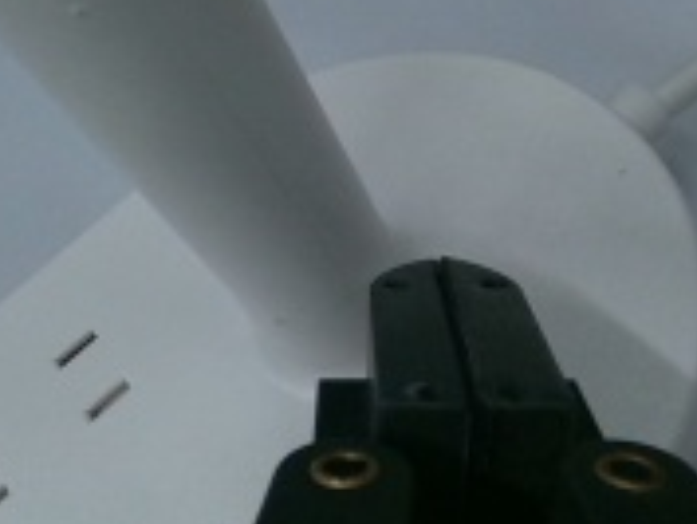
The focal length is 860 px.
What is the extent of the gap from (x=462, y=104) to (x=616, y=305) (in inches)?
1.78

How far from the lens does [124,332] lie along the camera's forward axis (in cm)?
14.1

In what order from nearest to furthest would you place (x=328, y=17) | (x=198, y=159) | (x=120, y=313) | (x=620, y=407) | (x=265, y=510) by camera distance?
(x=265, y=510), (x=198, y=159), (x=620, y=407), (x=120, y=313), (x=328, y=17)

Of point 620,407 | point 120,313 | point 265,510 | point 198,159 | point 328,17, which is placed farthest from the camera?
point 328,17

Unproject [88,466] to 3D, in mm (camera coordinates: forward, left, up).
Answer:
(130, 40, -31)

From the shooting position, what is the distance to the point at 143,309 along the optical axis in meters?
0.142

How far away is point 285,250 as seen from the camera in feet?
0.336

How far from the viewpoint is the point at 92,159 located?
0.702 feet

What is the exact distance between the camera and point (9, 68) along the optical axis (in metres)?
0.247

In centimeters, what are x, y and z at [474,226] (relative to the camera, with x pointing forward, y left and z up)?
(13.0, -1.9, 0.5)

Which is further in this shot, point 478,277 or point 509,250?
point 509,250

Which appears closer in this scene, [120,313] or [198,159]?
[198,159]

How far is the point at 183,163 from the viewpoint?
8.7cm

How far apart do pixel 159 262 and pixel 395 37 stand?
0.289 feet

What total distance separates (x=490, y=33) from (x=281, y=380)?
4.12 inches

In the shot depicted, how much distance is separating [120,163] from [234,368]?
0.161 ft

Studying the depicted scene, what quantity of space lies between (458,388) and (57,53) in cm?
4.5

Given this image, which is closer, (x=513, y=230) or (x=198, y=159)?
(x=198, y=159)

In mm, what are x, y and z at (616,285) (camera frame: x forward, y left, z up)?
(117, -37, -3)

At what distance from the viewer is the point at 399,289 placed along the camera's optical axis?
93mm

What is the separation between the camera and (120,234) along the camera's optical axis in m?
0.153

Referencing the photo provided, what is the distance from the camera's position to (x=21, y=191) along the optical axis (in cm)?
21.7
